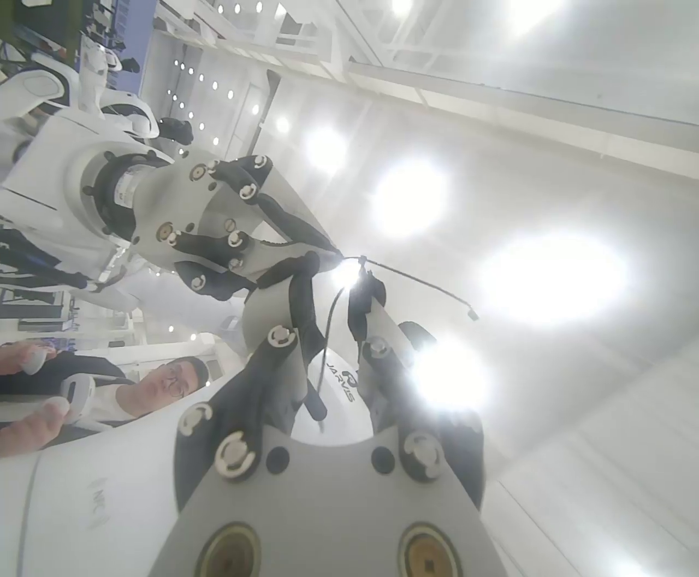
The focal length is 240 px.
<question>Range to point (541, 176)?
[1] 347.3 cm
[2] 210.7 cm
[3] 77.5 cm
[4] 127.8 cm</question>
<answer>[2]</answer>
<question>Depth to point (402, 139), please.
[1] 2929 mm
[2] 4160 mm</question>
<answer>[1]</answer>
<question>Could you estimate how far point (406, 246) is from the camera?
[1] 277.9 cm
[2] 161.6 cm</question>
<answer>[1]</answer>
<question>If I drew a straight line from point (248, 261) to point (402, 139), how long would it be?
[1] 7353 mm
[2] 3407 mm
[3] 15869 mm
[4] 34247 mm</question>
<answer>[2]</answer>
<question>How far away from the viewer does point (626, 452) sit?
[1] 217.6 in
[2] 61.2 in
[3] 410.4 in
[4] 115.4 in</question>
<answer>[2]</answer>
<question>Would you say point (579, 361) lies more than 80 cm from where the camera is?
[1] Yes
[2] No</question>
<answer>[1]</answer>
